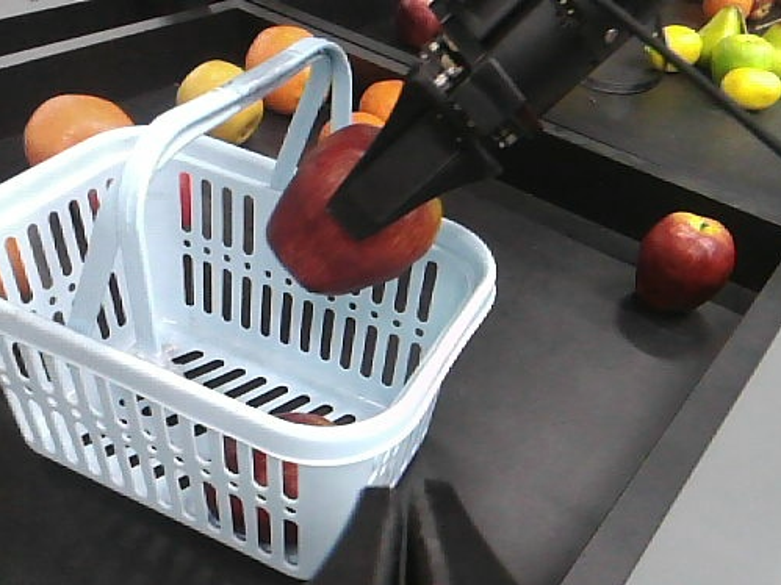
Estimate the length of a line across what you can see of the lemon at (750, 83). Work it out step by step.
True size ≈ 6.6 cm
Edge pixels: (736, 69), (772, 104)
Apparent size = sqrt((772 - 736)^2 + (104 - 69)^2) = 50 px
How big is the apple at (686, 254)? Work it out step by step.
True size ≈ 8.0 cm
Edge pixels: (680, 310), (692, 213)
Apparent size = sqrt((692 - 680)^2 + (310 - 213)^2) = 98 px
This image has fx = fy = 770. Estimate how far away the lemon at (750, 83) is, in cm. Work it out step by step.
Distance = focal length * true size / apparent size = 770 * 6.6 / 50 = 101.6 cm
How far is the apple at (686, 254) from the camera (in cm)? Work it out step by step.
Distance = focal length * true size / apparent size = 770 * 8.0 / 98 = 62.9 cm
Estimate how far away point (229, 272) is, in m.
0.550
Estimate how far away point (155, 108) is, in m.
0.851
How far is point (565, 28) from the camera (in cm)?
30.0
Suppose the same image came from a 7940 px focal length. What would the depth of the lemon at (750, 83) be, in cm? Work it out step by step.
Distance = focal length * true size / apparent size = 7940 * 6.6 / 50 = 1048.1 cm
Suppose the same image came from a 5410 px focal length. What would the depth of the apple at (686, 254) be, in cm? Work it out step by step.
Distance = focal length * true size / apparent size = 5410 * 8.0 / 98 = 441.6 cm
